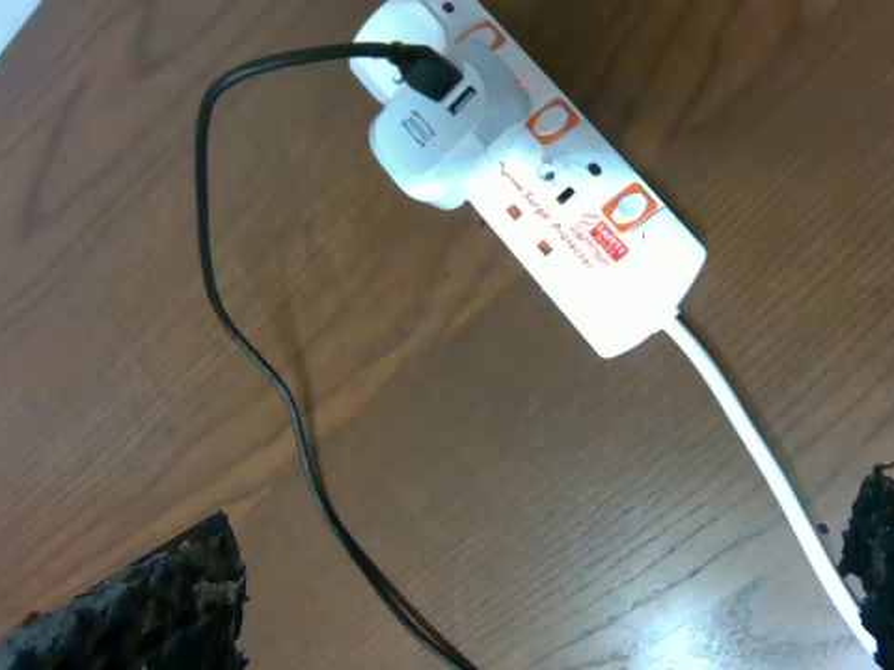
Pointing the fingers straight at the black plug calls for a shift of 4 cm to the left and 6 cm up.
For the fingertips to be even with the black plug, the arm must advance 19 cm.
